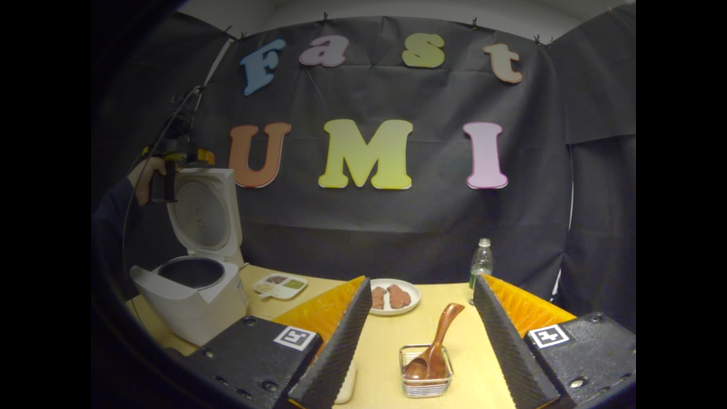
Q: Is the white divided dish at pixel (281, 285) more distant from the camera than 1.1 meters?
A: Nope
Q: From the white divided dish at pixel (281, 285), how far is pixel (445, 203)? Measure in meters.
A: 0.657
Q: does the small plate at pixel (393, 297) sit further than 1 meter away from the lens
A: Nope
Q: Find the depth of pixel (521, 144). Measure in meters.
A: 0.696
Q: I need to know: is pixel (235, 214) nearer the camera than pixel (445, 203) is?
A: Yep
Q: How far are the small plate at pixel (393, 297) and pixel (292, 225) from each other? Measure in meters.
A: 0.499
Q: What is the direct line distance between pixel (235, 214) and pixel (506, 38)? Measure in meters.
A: 1.449
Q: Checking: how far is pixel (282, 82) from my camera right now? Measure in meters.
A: 0.823
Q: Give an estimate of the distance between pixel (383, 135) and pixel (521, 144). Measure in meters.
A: 0.565
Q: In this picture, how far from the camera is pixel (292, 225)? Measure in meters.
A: 0.861
